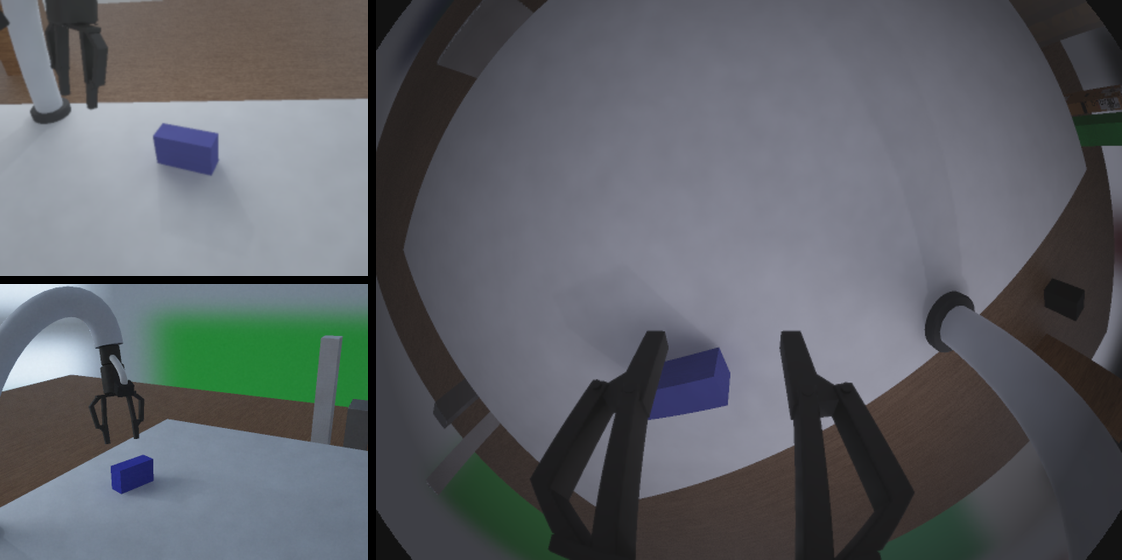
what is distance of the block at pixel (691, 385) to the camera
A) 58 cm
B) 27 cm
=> B
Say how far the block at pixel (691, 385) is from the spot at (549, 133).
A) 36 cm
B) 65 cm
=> A
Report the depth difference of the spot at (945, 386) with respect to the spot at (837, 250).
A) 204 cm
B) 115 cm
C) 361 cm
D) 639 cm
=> B
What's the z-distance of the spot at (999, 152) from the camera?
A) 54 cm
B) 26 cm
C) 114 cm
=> B
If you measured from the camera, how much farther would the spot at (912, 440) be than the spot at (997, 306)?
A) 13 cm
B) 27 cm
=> B
